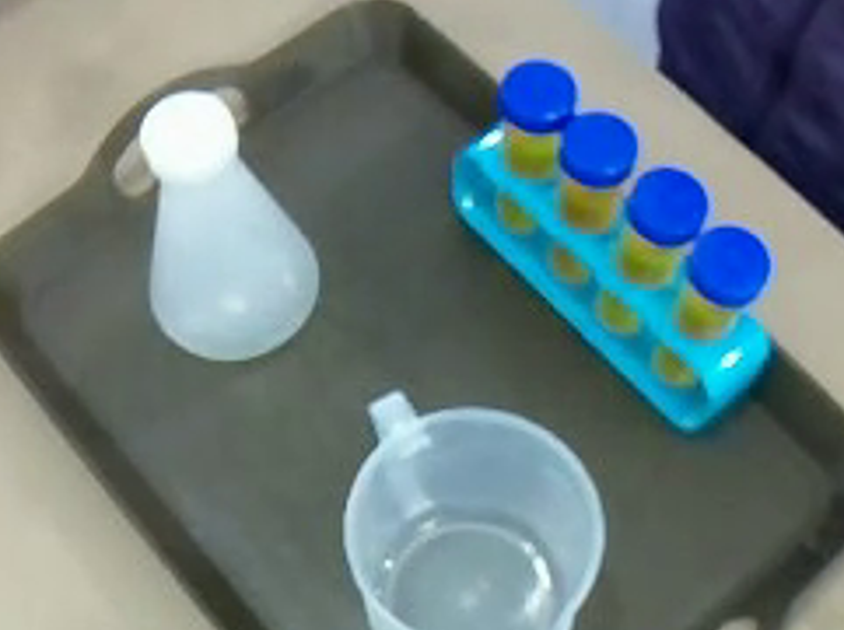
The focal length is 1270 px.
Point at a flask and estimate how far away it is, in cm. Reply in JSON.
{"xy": [222, 229], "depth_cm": 53.6}
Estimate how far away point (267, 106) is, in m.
0.67
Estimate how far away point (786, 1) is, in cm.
65.4
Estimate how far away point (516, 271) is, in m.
0.63
